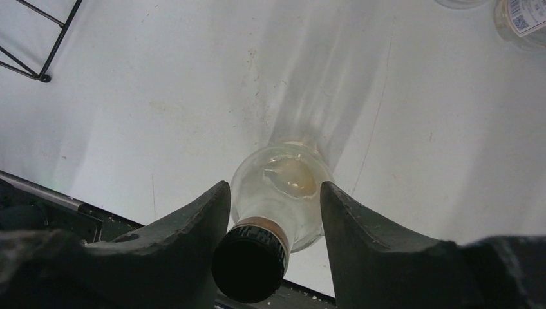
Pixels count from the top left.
When you look at this photo, can you tell me which of the two, the surface at (499, 20) or the surface at (69, 58), is positioned farther away from the camera that took it? -> the surface at (69, 58)
Tell me the distance between the camera and the surface at (467, 217). -> 329 millimeters
For this image, determine the depth of the surface at (147, 30). -> 366 millimeters
